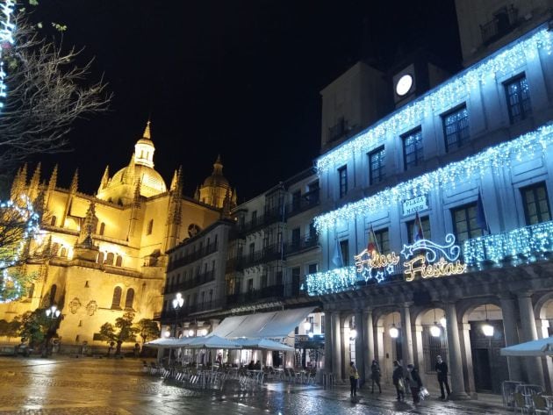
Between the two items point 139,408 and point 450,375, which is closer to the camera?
point 139,408

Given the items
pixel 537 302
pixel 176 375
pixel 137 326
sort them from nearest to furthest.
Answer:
1. pixel 537 302
2. pixel 176 375
3. pixel 137 326

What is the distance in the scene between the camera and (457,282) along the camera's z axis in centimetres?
1684

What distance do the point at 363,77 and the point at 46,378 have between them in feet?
79.2

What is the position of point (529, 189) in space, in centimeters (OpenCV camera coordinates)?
(951, -66, 1576)

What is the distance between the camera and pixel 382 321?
73.0 ft

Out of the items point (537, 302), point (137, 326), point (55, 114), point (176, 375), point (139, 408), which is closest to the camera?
point (55, 114)

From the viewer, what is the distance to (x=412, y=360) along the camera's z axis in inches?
747

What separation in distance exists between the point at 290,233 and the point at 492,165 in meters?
15.9

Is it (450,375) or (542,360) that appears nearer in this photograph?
(542,360)

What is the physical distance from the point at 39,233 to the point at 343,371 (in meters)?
16.8

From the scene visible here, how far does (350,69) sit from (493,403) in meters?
19.7

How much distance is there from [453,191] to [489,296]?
471 cm

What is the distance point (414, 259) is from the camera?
18.2 metres

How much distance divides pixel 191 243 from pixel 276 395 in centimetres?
3275

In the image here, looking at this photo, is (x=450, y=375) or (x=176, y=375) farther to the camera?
(x=176, y=375)

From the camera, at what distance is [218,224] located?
3997cm

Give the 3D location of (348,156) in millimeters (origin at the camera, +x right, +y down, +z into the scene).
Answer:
(4327, -3042, 25078)

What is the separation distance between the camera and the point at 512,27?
57.5ft

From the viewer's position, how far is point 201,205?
7406cm

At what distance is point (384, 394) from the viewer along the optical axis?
18.4m

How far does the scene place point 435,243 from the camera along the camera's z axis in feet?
60.8

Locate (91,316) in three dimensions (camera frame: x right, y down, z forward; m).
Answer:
(-24.97, 14.71, 56.72)
